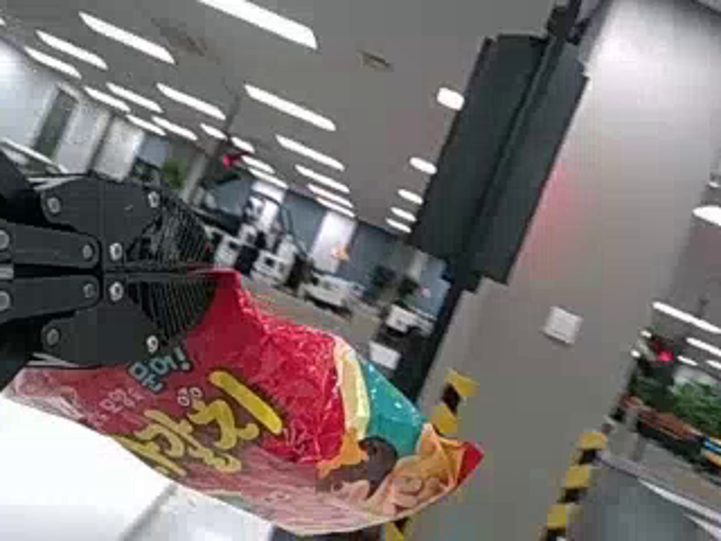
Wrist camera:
What depth would a depth sensor at the camera report for point 625,100? I need it in metres.
Answer:
Roughly 2.08 m
Which is farther from the spot the photo was taken from, point 170,149 or point 219,158?
Answer:
Point 170,149
Is the separation between point 539,316 and the camera under 5 m? Return a boolean.
Answer:
True
Which is at a greater distance from the camera, point 568,488 or point 327,176?
Answer:
Point 327,176
Depth of point 632,122 from the viewer? I need it in metres.
Answer:
Roughly 2.08 m
